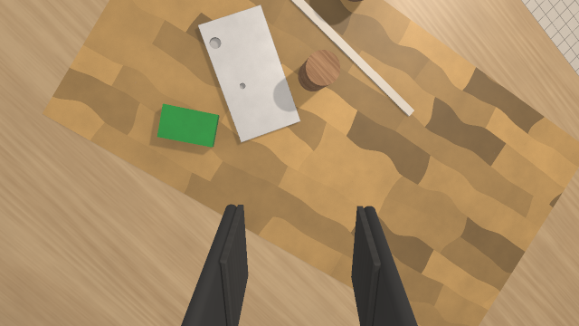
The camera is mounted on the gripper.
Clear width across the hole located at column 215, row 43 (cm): 1.4 cm
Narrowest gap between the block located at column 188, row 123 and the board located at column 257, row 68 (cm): 1.5 cm
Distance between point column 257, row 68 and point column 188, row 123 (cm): 11.2 cm
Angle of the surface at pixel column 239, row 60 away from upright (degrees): 90 degrees
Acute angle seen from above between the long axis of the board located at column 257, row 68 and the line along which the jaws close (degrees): 70 degrees
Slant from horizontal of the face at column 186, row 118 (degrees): 0 degrees
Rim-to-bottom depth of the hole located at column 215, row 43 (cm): 0.6 cm
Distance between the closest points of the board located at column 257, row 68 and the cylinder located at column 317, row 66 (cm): 1.6 cm
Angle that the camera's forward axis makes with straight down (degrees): 9 degrees
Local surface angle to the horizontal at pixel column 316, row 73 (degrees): 0 degrees
